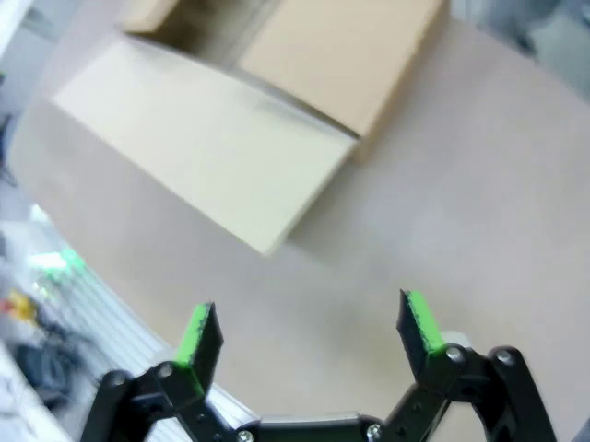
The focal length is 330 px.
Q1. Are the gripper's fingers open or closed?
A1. The gripper's fingers are open.

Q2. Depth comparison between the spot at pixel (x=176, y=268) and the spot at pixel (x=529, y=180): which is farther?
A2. the spot at pixel (x=176, y=268)

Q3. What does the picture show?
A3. A blurry view from above a gripper with black and green fingers shows a cardboard box on a plain, light-coloured surface, with clutter beyond its edges.

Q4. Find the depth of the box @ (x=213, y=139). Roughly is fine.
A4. 29 cm

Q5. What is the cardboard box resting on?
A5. It is on a plain, light brownish-grey tabletop.

